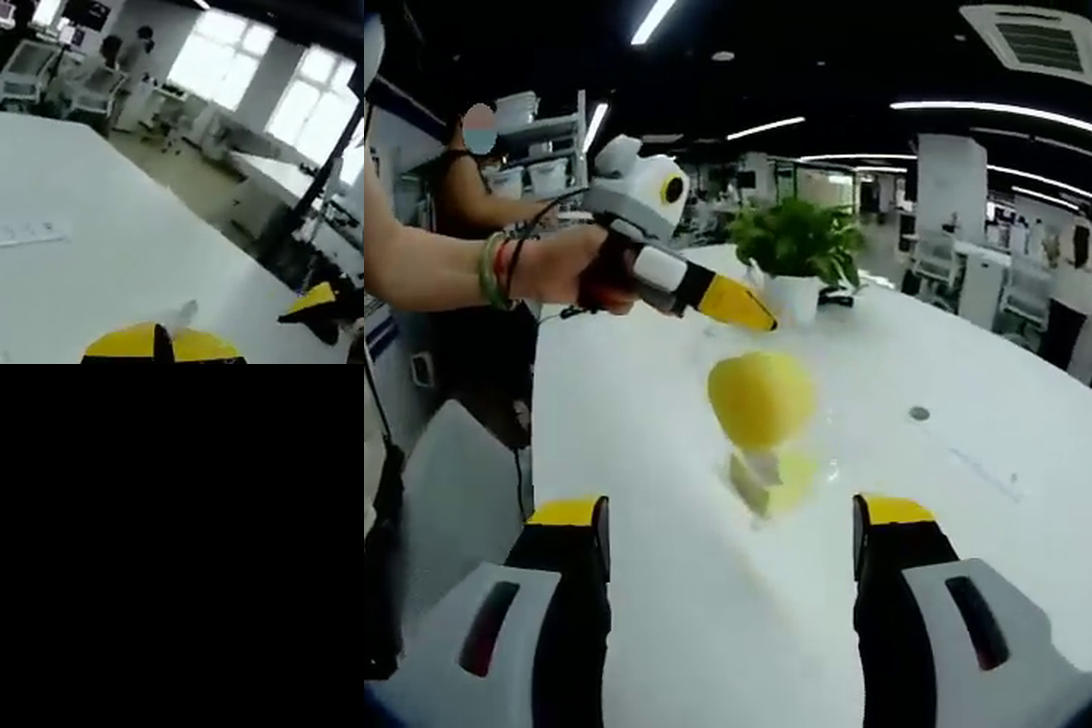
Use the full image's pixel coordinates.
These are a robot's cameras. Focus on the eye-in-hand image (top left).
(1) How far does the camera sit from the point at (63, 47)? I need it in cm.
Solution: Around 322.1 cm.
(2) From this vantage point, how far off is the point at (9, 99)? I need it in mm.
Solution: Around 2235 mm.
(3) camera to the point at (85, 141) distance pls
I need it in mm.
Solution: Maybe 1017 mm.
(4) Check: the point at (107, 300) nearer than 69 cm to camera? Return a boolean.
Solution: true
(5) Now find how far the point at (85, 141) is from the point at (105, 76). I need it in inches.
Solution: About 82.9 in.
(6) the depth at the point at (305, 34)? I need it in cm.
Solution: Estimated at 445.9 cm.
